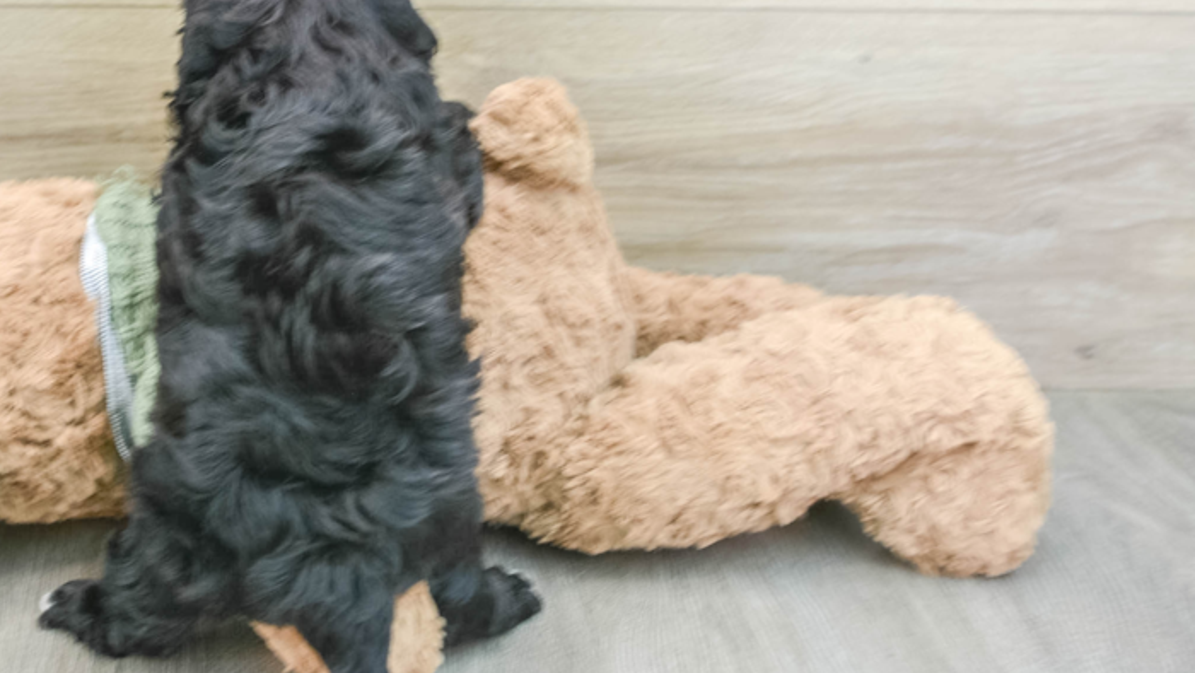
[request] Using depth, how far is the green bandana at (x=125, y=304) from the tan teddy bear at (x=548, y=354)?
a. 0.161 metres
b. 0.347 metres
c. 0.747 metres
[reply] a
[request] Find the distance between the tan teddy bear at (x=548, y=354) and the camera.
a. 1.416 metres
b. 3.076 metres
c. 0.652 metres
[reply] c
[request] Please tell me the depth of the green bandana at (x=125, y=304) as seen from the camera.
a. 0.618 metres
b. 1.001 metres
[reply] a
